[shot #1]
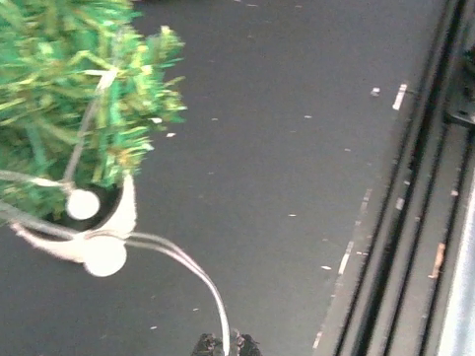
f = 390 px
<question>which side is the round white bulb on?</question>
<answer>left</answer>
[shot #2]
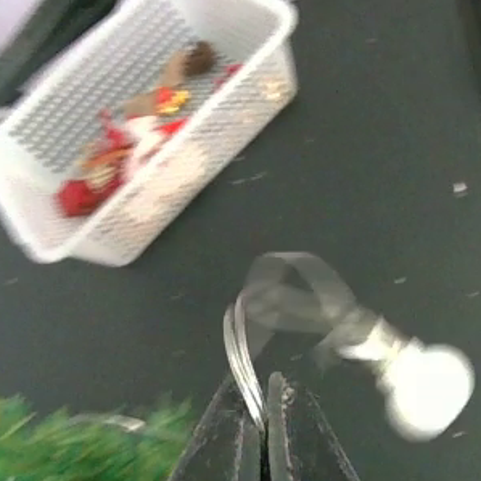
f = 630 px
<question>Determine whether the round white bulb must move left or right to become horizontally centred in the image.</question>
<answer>left</answer>
